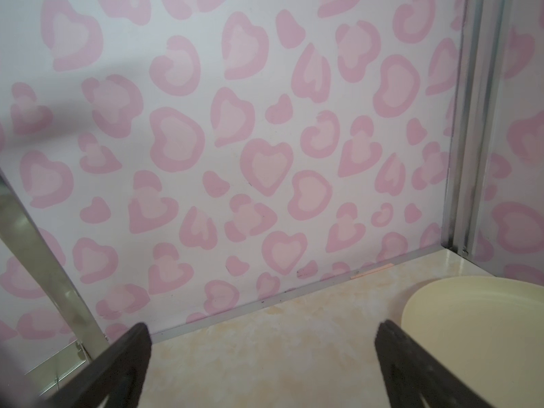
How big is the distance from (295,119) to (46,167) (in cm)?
30.8

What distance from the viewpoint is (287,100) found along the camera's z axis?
0.968 ft

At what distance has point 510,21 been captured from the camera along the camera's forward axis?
292 millimetres

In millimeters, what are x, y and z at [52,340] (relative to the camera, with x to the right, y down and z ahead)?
(-322, 187, 318)

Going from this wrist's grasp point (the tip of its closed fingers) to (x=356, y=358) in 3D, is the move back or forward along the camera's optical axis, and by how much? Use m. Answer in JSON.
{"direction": "forward", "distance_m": 0.160}

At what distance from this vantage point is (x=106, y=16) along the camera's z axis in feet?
0.76

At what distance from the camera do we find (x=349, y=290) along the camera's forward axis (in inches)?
13.39

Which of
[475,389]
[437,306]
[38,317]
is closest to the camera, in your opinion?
[475,389]

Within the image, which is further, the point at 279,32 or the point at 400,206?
the point at 400,206

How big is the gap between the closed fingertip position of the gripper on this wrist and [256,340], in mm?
230

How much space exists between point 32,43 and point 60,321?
1.086ft

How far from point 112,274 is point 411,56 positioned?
49.2cm

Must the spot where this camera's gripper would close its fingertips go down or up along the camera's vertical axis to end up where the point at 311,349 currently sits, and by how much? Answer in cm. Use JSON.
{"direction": "down", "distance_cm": 11.0}

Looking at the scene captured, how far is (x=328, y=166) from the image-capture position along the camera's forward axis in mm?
335

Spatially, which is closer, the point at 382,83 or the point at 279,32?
the point at 279,32

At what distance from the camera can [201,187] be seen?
0.30 meters

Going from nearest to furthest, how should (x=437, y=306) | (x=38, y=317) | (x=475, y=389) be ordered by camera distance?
(x=475, y=389)
(x=437, y=306)
(x=38, y=317)

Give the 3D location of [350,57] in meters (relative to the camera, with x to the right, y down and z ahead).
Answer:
(0.099, -0.174, 0.296)

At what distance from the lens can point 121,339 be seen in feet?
0.26

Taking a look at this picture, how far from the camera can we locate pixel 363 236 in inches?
15.13

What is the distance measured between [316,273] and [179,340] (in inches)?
8.98

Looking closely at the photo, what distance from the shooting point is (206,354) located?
0.933 feet

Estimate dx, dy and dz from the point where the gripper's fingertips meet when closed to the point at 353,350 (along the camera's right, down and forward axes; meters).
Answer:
(0.097, 0.104, 0.169)

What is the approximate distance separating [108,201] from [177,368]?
0.703 feet

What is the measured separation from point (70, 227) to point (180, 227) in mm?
135

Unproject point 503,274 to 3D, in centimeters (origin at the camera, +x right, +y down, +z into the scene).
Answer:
(35.6, 10.2, 36.8)

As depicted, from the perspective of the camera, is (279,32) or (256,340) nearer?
(279,32)
